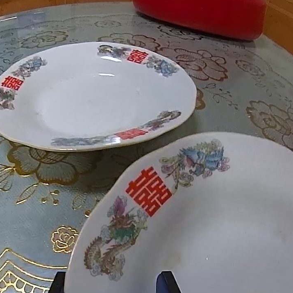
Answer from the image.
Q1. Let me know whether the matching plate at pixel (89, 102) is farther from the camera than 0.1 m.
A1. yes

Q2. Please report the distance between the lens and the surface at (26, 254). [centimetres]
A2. 14.3 cm

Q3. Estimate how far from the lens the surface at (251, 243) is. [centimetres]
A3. 14.1 cm

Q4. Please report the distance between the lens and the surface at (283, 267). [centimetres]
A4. 13.3 cm

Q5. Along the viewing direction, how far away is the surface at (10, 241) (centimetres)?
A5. 14.7 cm

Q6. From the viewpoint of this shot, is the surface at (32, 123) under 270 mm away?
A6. yes

